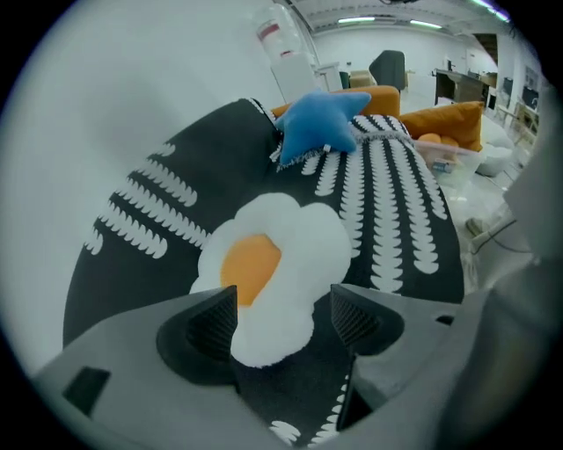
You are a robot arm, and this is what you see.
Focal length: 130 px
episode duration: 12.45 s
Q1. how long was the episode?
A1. The episode lasted 12.45 s.

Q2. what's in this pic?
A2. A wrist or gripper camera view of a black and white patterned cover with a fried-egg-shaped cushion and a blue star pillow on it, in a bright indoor room.

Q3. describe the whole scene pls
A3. The gripper's two dark-tipped fingers are in the foreground, pointing at a white cushion with an orange center that looks like a fried egg. It lies on a black cover with white leaf-like patterns, with a blue star-shaped pillow and orange cushions further back. Behind that is a bright room with white walls, ceiling lights, a dark chair and a desk.

Q4. which one is more distant the point at [309, 239] or the point at [281, 314]
A4. The point at [309, 239].

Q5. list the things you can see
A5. Gripper fingers, a fried-egg-like cushion, a blue star pillow, orange cushions, a black and white patterned cover, a clear plastic bin, a dark chair, a desk and ceiling lights.

Q6. Is the point at [310, 288] in front of the egg pillow at [274, 250], as seen from the camera?
A6. Yes.

Q7. Estimate the camera's range to the point at [189, 269]. Round it.
A7. 25cm.

